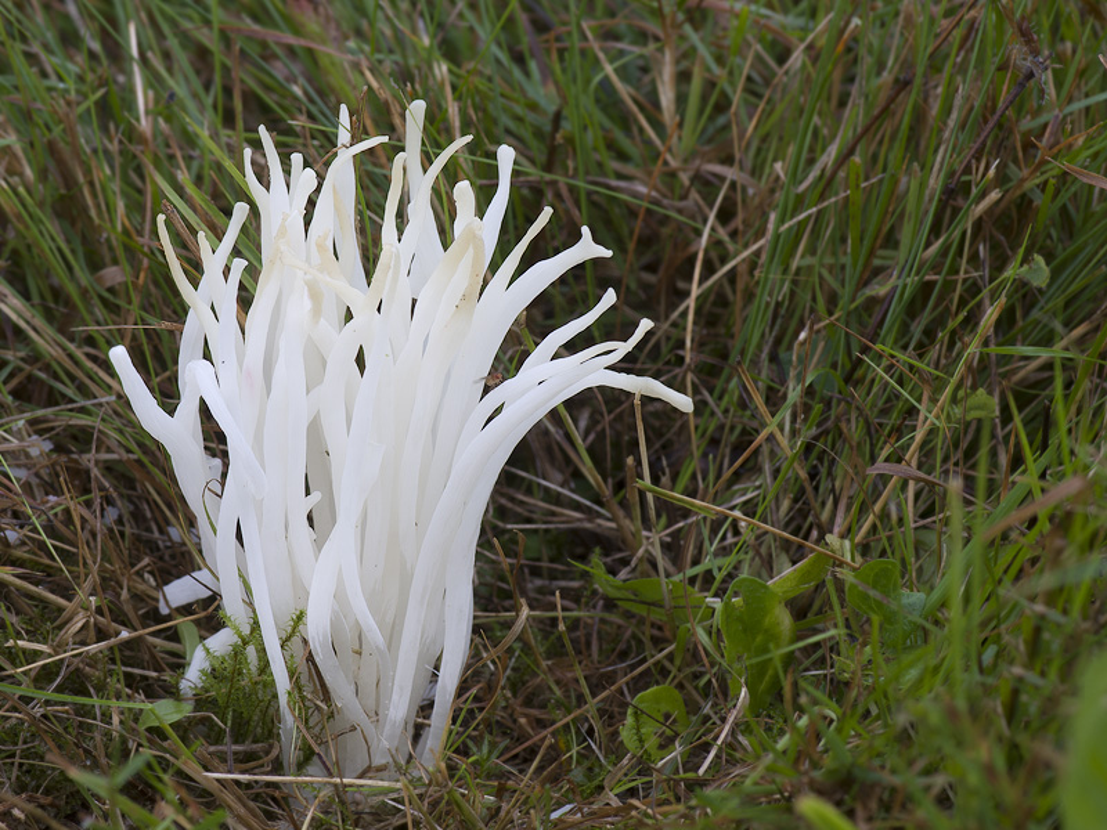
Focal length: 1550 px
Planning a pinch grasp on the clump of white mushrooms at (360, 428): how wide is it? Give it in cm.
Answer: Roughly 6.6 centimeters.
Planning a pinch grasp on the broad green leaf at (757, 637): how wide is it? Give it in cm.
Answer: Roughly 0.9 centimeters.
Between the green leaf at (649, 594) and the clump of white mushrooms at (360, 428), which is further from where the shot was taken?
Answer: My answer is the green leaf.
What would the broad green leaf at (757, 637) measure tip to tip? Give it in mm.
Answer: It comes to about 16 millimeters.
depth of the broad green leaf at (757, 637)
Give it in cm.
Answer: 19.1 centimeters, roughly.
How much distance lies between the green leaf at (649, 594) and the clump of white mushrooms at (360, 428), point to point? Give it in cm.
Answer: 5.2 centimeters
